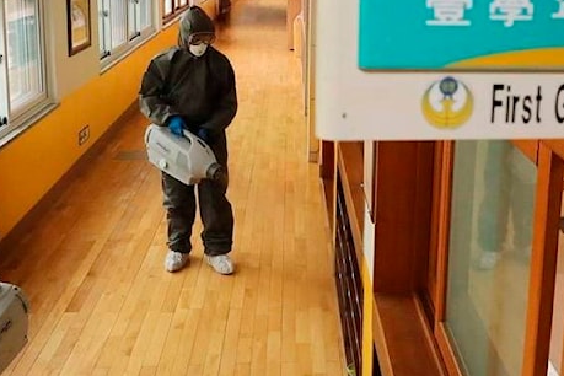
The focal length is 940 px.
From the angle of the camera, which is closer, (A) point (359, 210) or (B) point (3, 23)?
(A) point (359, 210)

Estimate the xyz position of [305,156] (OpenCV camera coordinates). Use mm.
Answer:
(171, -228, 6865)

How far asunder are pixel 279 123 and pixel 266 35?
6.70 metres

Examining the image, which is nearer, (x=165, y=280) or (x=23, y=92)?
(x=165, y=280)

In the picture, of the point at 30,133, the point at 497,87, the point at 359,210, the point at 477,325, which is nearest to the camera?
the point at 497,87

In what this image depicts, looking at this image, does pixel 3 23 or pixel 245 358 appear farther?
pixel 3 23

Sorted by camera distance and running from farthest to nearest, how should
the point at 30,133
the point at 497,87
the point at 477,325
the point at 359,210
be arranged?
the point at 30,133
the point at 359,210
the point at 477,325
the point at 497,87

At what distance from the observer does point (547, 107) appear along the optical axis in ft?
2.66

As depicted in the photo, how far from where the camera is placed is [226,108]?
4.39 metres

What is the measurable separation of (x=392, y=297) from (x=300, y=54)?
7.90 metres

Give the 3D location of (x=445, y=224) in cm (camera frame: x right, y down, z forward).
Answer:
(41, 9, 235)

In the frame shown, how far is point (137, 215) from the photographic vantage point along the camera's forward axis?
216 inches

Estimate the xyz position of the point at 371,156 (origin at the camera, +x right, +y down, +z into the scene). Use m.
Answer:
(0.26, -0.09, 2.72)

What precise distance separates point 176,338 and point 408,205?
153cm

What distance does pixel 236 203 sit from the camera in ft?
18.8

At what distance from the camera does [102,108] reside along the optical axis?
7309mm

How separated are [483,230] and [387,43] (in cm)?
120

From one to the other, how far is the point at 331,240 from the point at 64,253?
139 cm

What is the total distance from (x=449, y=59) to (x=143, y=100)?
3590mm

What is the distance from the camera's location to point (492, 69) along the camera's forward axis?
2.58 ft

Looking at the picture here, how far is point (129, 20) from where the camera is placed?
31.1ft

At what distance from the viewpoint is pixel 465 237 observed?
211 centimetres

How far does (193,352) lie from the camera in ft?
11.9
